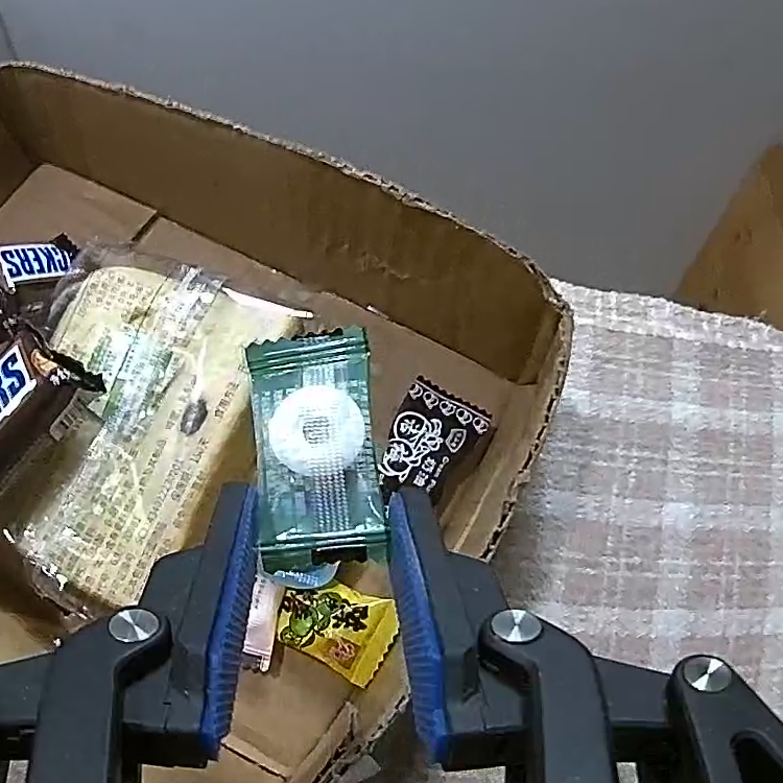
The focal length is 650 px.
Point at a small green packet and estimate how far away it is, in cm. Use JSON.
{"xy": [321, 493], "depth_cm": 11.9}
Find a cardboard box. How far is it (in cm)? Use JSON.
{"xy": [30, 153], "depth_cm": 27.9}
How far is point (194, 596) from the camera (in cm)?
8.6
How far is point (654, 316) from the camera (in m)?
0.231
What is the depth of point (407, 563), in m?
0.095
